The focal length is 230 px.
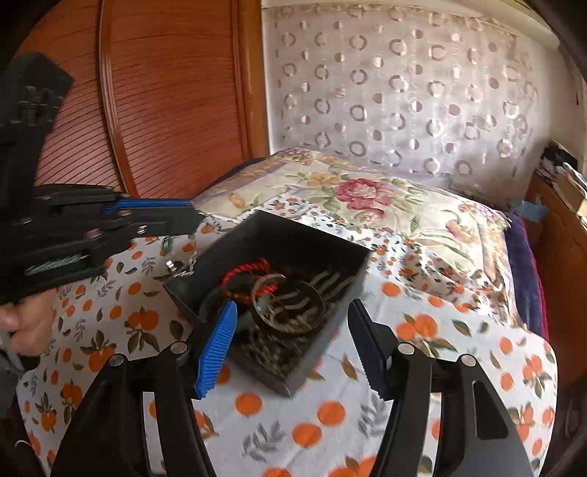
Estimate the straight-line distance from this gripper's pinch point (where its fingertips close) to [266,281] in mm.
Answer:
61

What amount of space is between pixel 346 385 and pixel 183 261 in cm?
23.2

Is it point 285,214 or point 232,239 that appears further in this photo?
point 285,214

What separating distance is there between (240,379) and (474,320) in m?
0.235

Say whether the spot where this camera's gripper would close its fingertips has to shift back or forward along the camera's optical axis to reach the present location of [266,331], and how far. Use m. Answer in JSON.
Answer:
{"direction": "forward", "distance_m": 0.025}

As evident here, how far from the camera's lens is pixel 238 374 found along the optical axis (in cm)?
15.9

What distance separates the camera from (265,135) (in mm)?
2046

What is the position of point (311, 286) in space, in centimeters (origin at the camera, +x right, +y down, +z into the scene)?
(1.6, 3.3, 19.2)

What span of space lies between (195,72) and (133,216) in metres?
1.037

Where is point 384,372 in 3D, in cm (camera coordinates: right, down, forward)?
(3.3, 4.6, 6.8)

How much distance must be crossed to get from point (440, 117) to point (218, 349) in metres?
1.919

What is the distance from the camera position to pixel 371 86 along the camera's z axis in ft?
4.462

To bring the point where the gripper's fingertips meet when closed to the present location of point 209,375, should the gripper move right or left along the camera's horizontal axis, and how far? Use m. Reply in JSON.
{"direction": "left", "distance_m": 0.033}

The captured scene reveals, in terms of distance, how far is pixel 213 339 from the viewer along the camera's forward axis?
8.3cm

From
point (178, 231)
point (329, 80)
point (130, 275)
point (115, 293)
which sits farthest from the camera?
point (329, 80)

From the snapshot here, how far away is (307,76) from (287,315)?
2063 mm

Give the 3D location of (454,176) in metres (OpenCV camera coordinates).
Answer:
(1.317, -0.580, 1.426)

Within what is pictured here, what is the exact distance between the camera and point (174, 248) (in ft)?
0.937

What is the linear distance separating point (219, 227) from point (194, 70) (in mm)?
903

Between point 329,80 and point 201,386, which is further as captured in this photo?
point 329,80

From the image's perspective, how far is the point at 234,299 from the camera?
0.197 meters

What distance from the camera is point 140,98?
22.07 inches

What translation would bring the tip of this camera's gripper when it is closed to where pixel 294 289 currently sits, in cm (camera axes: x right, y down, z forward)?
(0.1, 0.1, 6.9)

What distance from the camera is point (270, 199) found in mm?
882

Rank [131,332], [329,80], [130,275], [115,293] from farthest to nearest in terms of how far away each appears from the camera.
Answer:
[329,80] → [130,275] → [115,293] → [131,332]

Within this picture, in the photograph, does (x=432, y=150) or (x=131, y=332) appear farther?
(x=432, y=150)

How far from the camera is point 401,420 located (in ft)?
0.142
